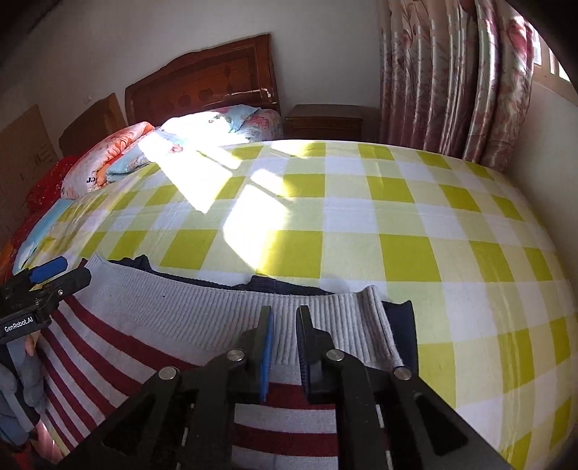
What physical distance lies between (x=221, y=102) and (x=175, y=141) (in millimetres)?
854

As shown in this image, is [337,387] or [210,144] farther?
[210,144]

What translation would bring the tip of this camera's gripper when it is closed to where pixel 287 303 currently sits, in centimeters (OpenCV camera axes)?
(0.1, 0.0, 2.7)

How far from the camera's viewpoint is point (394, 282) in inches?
6.70

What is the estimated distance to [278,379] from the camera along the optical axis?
118 mm

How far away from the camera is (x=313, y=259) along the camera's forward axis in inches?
7.76

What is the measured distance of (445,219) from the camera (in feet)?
0.682

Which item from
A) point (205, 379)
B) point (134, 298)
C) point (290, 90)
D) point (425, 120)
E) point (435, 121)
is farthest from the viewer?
point (290, 90)

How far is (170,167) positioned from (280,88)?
4.559ft

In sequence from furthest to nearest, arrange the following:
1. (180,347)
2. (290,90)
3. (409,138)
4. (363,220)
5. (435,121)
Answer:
1. (290,90)
2. (409,138)
3. (435,121)
4. (363,220)
5. (180,347)

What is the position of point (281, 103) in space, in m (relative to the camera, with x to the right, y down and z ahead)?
(-0.023, -1.115, 1.404)

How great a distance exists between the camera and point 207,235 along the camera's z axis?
23.7cm

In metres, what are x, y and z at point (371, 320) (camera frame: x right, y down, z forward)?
(0.057, 0.045, 0.134)

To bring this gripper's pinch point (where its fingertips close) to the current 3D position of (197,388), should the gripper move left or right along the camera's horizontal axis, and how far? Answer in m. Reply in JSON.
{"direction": "left", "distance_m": 0.030}

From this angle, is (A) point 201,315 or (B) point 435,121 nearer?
(A) point 201,315

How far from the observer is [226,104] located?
1.358 m

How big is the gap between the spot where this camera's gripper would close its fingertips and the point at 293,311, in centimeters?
2.3

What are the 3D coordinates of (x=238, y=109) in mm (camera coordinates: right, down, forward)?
(-284, -888, 1159)

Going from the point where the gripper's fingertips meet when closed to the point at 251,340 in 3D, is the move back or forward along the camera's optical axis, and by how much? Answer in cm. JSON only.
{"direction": "back", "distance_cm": 4.0}

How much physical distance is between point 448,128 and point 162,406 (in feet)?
2.117

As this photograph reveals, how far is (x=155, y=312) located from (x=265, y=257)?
4.41 inches

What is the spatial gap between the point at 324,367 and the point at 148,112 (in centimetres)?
226.4

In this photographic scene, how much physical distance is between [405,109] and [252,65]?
1053 millimetres

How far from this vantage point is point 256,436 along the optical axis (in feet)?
0.310

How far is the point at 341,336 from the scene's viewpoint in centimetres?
13.3

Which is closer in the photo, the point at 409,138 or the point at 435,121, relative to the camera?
the point at 435,121

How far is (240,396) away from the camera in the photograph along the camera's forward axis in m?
0.062
